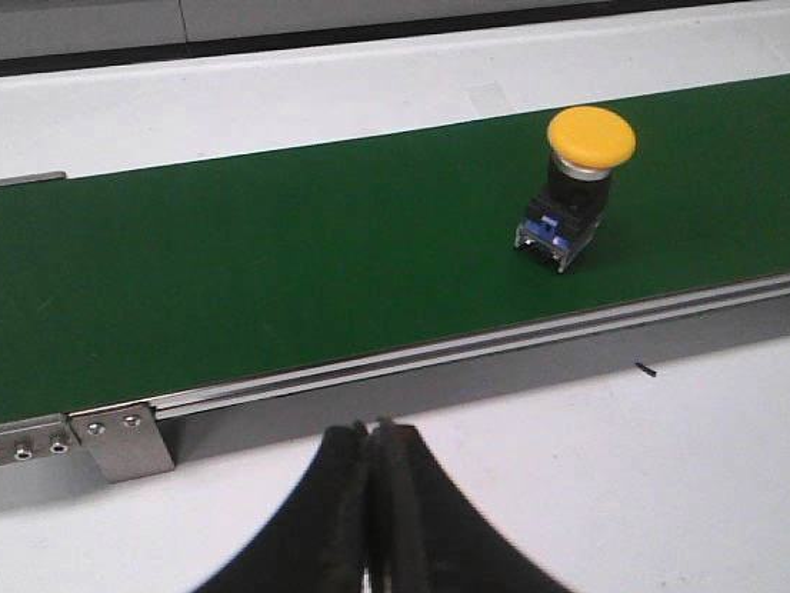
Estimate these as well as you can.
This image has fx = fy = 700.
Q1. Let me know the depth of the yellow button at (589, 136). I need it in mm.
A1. 311 millimetres.

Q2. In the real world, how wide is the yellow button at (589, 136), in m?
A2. 0.037 metres.

